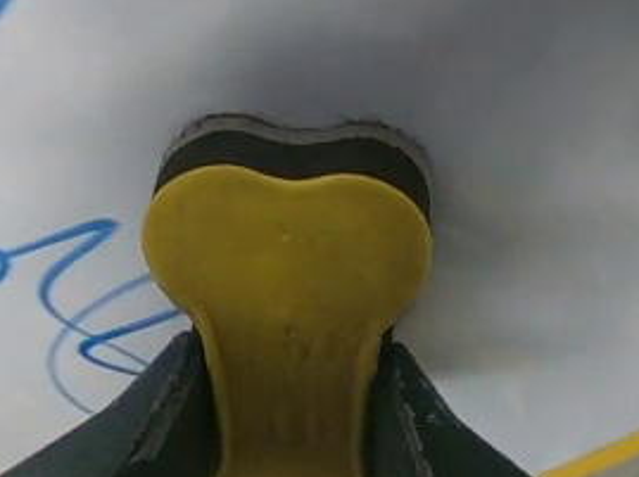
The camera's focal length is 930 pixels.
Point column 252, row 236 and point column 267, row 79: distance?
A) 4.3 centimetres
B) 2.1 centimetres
B
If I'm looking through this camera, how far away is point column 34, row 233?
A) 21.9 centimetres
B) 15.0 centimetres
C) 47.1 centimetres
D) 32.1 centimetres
B
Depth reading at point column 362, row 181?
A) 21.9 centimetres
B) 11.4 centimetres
B
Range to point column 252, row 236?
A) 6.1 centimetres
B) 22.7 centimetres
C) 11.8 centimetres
C
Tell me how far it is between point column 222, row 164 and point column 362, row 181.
1.7 centimetres
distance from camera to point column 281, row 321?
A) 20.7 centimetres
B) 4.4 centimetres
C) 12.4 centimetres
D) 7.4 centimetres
C
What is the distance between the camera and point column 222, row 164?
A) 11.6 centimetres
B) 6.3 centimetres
A
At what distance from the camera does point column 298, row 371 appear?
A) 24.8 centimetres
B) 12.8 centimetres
B
